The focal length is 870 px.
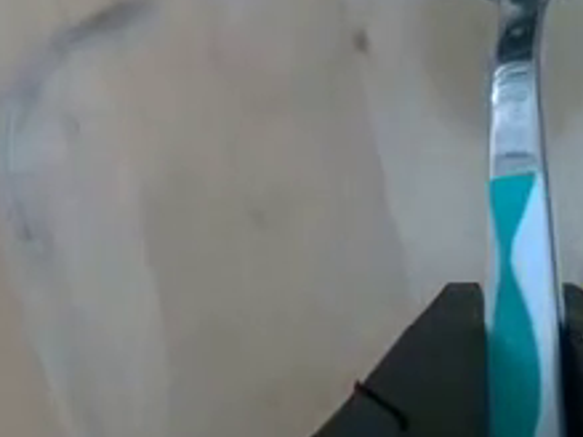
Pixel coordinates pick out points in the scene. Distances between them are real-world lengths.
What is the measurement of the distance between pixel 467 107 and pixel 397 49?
0.018 m

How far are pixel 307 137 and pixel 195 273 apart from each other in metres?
0.033

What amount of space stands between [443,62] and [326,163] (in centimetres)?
2.9

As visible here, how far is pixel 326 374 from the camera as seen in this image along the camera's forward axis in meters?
0.158

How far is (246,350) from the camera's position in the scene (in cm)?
16.2

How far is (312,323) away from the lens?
0.160 meters

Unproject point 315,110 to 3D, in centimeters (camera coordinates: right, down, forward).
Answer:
(0.5, -2.1, 16.5)

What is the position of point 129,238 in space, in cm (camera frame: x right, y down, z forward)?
(-3.0, 0.4, 17.1)

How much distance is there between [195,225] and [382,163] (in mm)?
37

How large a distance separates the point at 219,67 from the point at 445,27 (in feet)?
0.148

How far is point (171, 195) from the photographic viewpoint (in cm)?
17.0

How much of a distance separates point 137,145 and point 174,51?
0.065 ft

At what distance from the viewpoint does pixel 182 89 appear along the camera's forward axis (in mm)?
172

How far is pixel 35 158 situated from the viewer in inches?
7.01

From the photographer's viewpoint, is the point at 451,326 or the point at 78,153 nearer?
the point at 451,326

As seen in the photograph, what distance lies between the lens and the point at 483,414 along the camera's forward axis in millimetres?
72

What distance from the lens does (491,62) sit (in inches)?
6.18

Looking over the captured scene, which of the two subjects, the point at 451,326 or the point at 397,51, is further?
the point at 397,51

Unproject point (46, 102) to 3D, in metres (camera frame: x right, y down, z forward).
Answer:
(-0.048, -0.023, 0.179)

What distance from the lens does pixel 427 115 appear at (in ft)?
0.523

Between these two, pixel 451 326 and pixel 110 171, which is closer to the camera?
pixel 451 326
